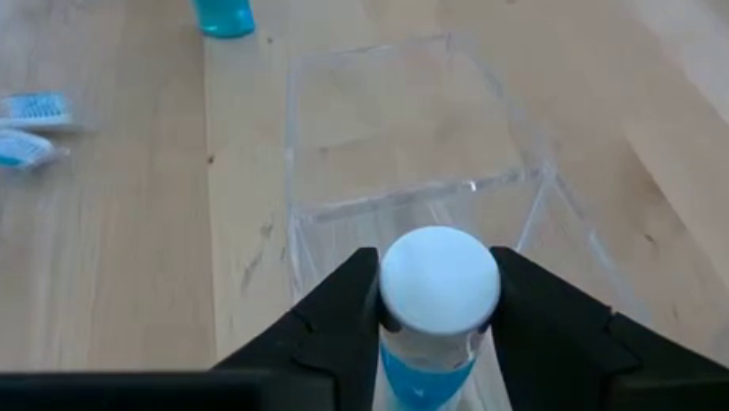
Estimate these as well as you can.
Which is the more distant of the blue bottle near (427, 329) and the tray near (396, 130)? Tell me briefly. It would be the tray.
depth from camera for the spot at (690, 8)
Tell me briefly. I'd estimate 27.1 cm.
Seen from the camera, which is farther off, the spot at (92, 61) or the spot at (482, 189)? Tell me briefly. Probably the spot at (92, 61).
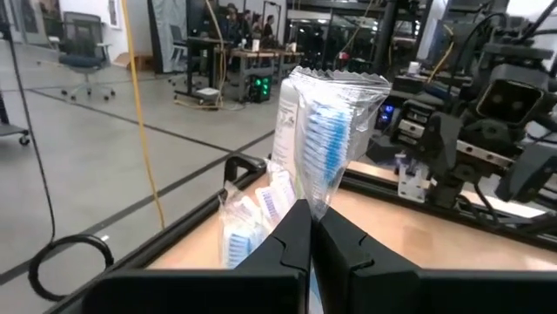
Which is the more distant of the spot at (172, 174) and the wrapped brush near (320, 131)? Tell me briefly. It would be the spot at (172, 174).
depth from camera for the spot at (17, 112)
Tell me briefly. I'd estimate 294.8 cm.
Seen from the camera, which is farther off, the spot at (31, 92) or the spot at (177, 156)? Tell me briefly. Probably the spot at (31, 92).
